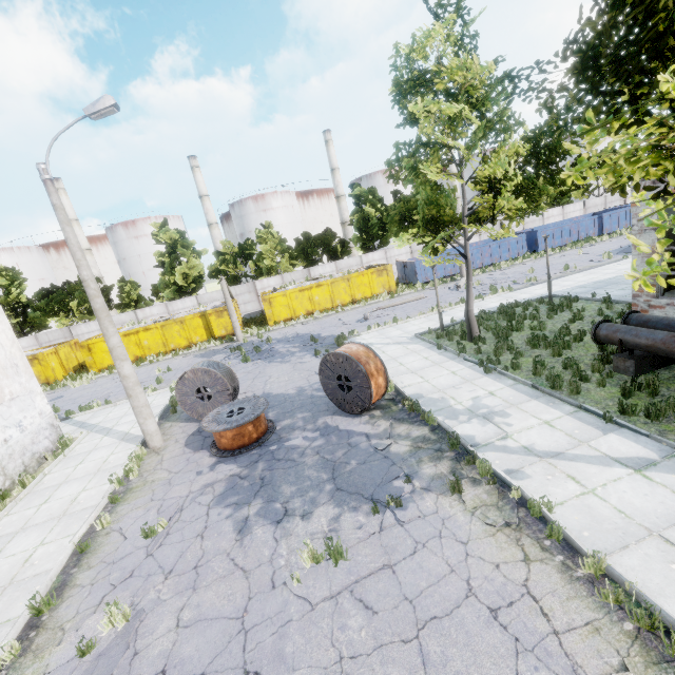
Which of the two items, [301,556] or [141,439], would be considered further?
[141,439]

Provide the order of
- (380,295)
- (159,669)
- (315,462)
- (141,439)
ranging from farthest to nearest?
(380,295) > (141,439) > (315,462) > (159,669)

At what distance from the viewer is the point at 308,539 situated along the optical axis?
5844 millimetres

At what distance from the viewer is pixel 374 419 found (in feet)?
32.4

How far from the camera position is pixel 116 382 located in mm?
21875

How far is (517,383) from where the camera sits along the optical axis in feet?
32.8

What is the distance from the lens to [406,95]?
12234 millimetres

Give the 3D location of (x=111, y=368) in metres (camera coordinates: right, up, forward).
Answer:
(-17.05, -2.35, 25.44)

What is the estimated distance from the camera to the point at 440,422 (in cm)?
873

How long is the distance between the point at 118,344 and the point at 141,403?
2.04 metres

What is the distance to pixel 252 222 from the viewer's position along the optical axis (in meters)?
61.5

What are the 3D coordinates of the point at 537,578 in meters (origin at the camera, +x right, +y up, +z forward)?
(2.79, -3.36, 4.71)

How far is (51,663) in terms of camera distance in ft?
16.6

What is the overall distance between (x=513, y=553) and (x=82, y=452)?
14030 mm

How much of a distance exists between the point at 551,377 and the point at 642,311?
5.47 meters

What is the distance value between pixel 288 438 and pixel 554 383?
7560 mm

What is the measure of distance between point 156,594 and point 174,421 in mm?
8161

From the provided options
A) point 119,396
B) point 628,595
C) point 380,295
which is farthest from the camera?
point 380,295

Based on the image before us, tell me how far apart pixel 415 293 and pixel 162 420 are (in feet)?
68.5

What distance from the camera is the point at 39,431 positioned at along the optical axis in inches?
491

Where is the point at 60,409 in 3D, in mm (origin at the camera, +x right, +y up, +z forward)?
(-15112, -3943, 18422)

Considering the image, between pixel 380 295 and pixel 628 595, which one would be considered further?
pixel 380 295

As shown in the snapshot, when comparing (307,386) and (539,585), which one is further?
(307,386)
